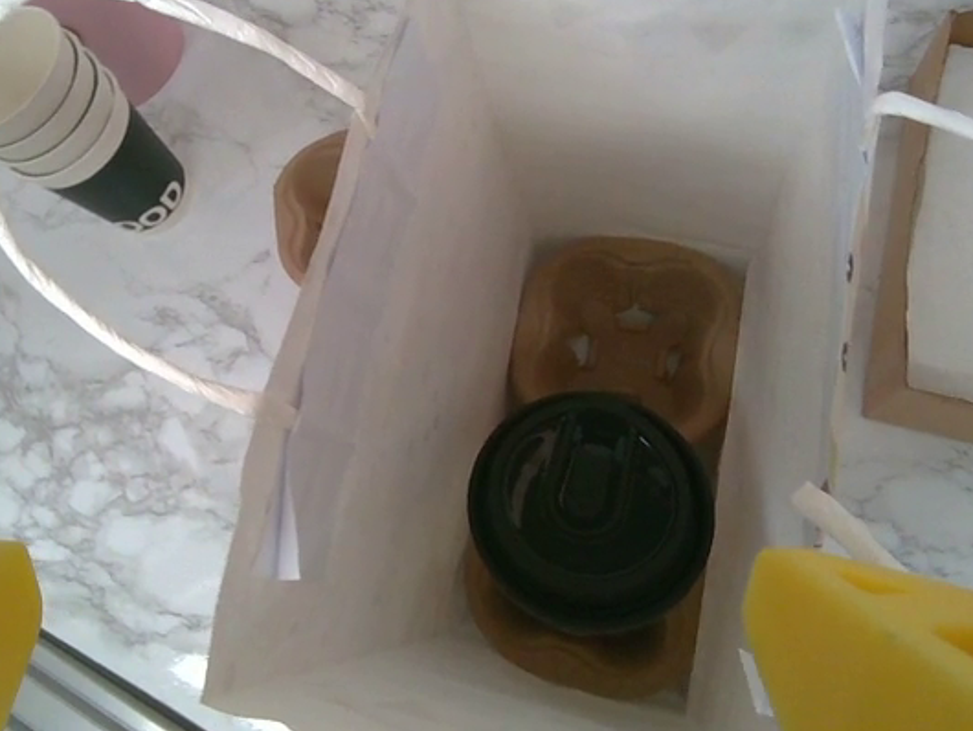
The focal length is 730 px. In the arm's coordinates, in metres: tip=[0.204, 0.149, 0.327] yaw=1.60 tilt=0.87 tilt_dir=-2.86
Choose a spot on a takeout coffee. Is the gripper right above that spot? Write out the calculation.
Takeout coffee: at (590, 509)
Spot straight below the gripper: (540, 600)
Error right in the image ≈ 0.020 m
Error up in the image ≈ 0.029 m
Image right, in the arm's axes = (cos(yaw), sin(yaw)) = (cos(1.60), sin(1.60)) = (-0.029, 1.000)
Image up, in the arm's axes = (-sin(yaw), cos(yaw)) = (-1.000, -0.029)
Move = error right × image right + error up × image up = 0.020 × (-0.029, 1.000) + 0.029 × (-1.000, -0.029) = (-0.030, 0.019) m
New position = tip + move = (0.204, 0.149) + (-0.030, 0.019) = (0.174, 0.168) m
Length of the move = √((-0.030)² + 0.019²) = 0.036 m
Lined up (within 0.02 m)? 0.036 ≥ 0.02, so no
